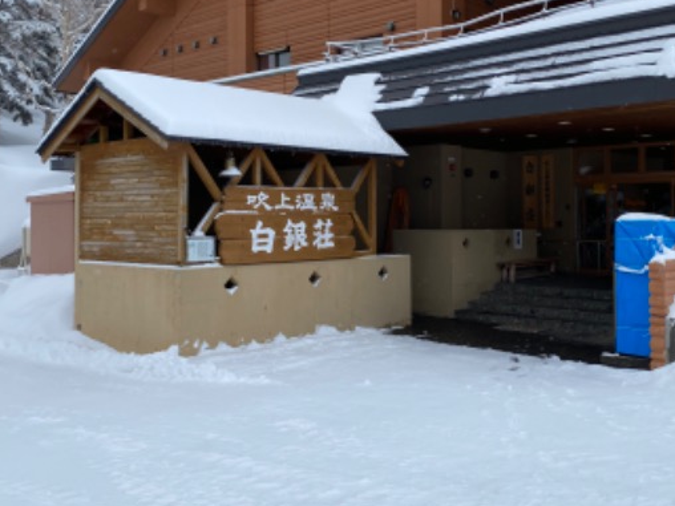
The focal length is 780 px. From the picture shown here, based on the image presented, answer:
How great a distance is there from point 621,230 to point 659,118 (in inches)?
120

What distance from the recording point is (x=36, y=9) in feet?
126

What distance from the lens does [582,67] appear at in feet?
34.8

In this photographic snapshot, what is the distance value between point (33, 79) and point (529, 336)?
33.6 m

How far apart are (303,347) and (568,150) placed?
8607 millimetres

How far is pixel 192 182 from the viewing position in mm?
14192

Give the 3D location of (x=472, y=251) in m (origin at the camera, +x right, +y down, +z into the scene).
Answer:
(2.52, -0.02, 14.48)

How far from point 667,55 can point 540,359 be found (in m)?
4.27

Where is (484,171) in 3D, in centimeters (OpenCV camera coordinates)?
(313, -172, 1638)

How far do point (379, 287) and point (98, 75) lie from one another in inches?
215

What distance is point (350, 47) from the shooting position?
17.1 metres

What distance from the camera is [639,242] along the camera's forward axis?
383 inches

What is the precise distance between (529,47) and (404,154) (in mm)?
2706

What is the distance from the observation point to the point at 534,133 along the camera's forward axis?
14039 millimetres

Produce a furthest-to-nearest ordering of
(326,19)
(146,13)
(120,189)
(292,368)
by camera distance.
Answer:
(146,13), (326,19), (120,189), (292,368)

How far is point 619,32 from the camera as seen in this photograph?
1058 cm

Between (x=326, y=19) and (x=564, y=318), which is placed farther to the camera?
(x=326, y=19)

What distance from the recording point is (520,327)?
508 inches

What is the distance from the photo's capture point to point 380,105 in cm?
1330

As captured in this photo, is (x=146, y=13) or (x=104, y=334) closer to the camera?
(x=104, y=334)

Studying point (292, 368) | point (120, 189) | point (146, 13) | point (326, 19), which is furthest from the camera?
point (146, 13)

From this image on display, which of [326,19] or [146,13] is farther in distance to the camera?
[146,13]

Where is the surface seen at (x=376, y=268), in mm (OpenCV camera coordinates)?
(660, 262, 13061)
